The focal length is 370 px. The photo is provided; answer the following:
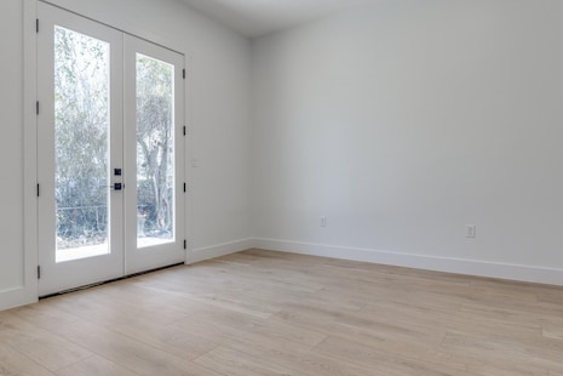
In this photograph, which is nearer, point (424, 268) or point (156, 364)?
point (156, 364)

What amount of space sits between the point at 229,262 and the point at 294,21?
322cm

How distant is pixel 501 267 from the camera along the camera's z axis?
144 inches

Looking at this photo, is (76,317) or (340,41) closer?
(76,317)

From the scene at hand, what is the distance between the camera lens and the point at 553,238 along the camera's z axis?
3434mm

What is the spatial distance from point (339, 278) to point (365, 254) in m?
0.83

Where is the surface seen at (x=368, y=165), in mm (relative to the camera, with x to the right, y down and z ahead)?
(1034, -277, 4390)

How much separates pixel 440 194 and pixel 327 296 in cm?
175

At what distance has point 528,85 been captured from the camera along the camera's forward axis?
346cm

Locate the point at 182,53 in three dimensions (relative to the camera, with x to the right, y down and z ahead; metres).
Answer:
(-1.19, -1.60, 4.25)

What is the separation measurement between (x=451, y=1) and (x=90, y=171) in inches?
158

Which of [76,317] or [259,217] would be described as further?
[259,217]

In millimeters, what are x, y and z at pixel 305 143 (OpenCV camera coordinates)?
(319, -602, 4888)

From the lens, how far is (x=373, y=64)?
430 cm

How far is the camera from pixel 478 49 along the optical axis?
12.1 feet

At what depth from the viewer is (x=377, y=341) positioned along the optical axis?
2.31 meters

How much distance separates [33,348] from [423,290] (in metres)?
2.93

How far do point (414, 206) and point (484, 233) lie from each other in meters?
0.71

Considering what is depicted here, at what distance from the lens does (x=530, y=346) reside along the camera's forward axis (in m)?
2.26

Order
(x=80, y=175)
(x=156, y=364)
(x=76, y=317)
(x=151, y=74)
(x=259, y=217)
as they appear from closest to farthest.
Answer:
(x=156, y=364)
(x=76, y=317)
(x=80, y=175)
(x=151, y=74)
(x=259, y=217)

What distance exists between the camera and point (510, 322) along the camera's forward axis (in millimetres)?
2618

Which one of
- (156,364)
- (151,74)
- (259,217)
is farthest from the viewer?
(259,217)

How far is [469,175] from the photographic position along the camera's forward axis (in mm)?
3808
